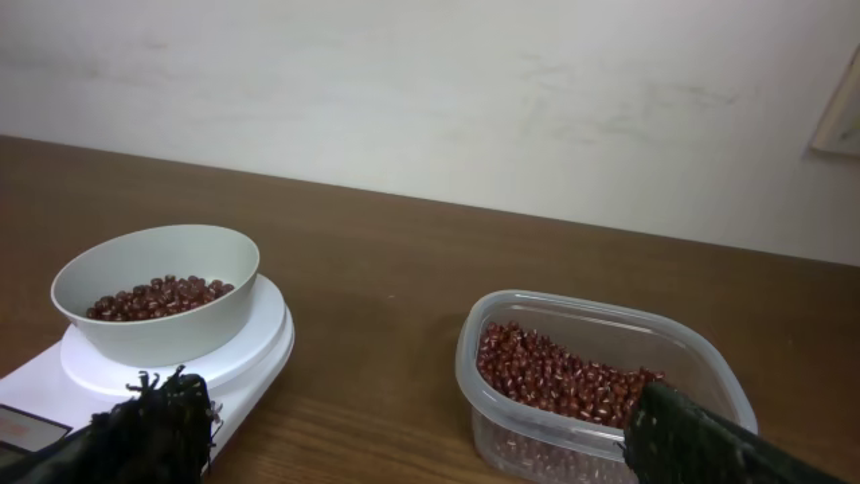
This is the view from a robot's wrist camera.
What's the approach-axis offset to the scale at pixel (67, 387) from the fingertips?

13.5 cm

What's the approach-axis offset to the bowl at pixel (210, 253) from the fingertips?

23.4 cm

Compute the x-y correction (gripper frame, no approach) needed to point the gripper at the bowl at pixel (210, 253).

17.1 cm left and 7.9 cm down

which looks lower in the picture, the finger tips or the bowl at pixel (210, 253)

The finger tips

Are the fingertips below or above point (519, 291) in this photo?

Below

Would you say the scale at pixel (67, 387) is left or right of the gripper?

Left

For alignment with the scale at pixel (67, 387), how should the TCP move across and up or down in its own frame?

22.6 cm left and 12.5 cm down

